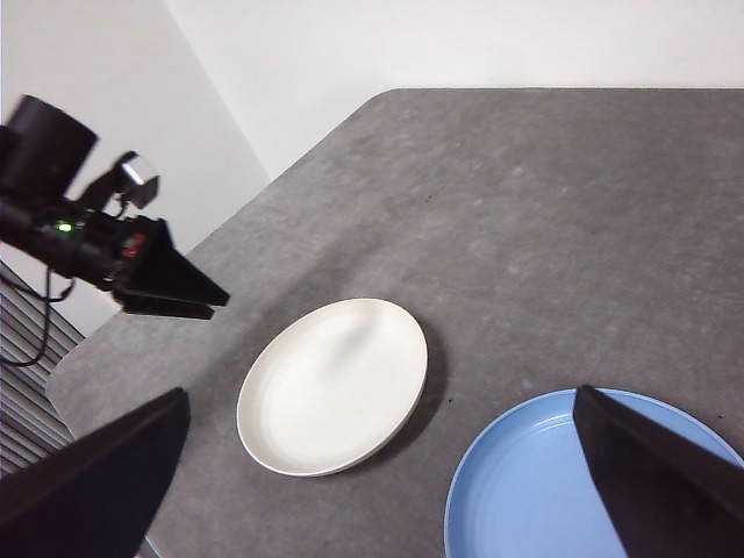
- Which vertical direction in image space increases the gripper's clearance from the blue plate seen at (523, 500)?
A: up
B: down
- A
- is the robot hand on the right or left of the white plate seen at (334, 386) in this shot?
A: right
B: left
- A
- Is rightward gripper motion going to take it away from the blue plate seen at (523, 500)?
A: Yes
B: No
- B
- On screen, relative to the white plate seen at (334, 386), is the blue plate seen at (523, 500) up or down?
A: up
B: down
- B
